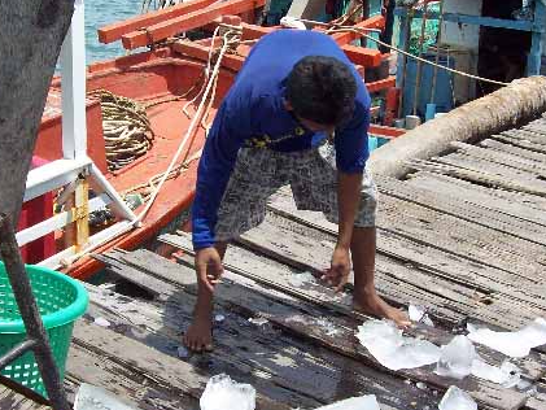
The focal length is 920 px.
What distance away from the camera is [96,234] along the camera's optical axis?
5.75 m

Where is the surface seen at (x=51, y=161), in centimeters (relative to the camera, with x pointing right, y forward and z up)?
(-133, 546, 26)

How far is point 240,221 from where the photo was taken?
409 cm

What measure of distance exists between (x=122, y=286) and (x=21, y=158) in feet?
6.17

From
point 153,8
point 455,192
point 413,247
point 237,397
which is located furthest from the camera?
point 153,8

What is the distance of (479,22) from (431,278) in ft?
40.0

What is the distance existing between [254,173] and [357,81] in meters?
0.77

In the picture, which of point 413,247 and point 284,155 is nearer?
point 284,155

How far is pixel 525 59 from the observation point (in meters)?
17.4

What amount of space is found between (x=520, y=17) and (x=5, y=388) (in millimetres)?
15781

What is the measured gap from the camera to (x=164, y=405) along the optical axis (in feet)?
11.7

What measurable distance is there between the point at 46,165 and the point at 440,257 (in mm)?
2295

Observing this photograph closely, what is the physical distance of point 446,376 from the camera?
3920 mm

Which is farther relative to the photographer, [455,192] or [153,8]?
[153,8]

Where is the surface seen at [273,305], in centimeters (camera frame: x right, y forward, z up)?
(0, 453, -50)

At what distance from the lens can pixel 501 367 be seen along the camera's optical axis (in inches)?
159

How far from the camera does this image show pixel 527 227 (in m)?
5.78

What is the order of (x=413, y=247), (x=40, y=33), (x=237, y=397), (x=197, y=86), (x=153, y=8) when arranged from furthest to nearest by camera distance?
(x=153, y=8) > (x=197, y=86) > (x=413, y=247) > (x=237, y=397) > (x=40, y=33)

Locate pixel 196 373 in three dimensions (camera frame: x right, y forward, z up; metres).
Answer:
(-0.32, 3.84, -0.70)

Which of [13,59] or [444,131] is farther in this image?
[444,131]

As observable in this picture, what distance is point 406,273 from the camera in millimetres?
5029

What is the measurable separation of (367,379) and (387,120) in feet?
40.0

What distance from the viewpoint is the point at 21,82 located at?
2929 millimetres
